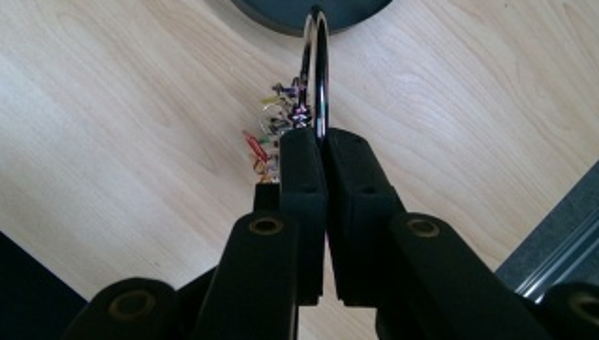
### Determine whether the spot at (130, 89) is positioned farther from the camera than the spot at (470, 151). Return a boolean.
false

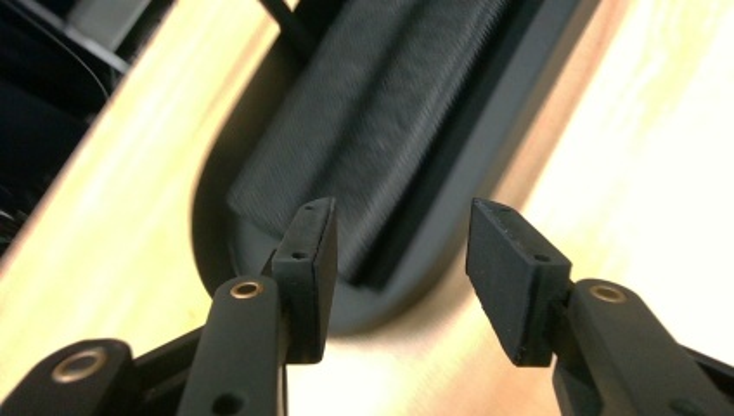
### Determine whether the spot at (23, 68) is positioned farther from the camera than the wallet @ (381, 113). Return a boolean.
true

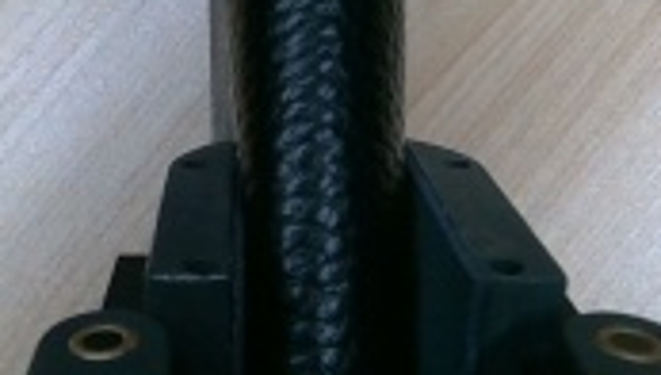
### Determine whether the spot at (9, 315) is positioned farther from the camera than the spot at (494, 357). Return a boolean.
true

